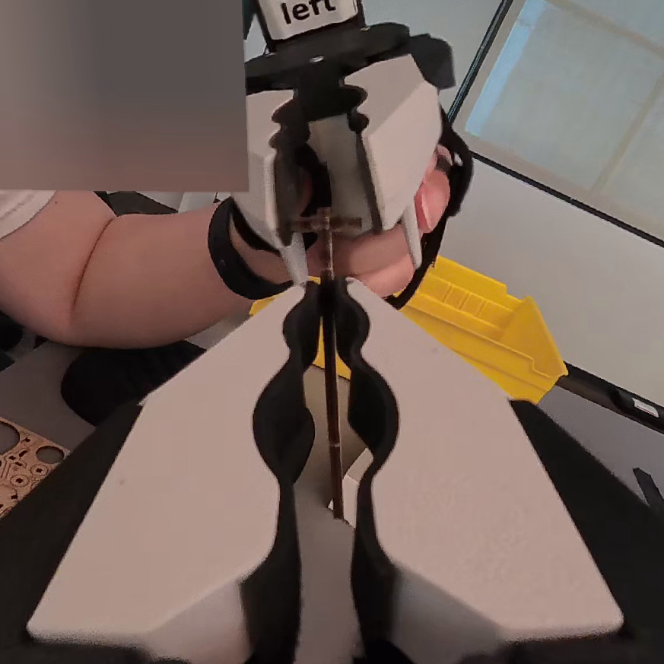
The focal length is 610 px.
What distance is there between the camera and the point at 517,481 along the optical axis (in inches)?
3.20

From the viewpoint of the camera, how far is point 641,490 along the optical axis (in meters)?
0.651

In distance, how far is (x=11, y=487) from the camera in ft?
1.139

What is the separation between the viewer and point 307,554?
1.293ft

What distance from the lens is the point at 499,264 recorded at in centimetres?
298.3

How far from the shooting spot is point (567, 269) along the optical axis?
295.2 cm

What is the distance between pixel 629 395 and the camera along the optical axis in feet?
10.227

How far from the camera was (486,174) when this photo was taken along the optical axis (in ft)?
9.324

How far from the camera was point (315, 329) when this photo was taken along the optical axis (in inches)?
4.99
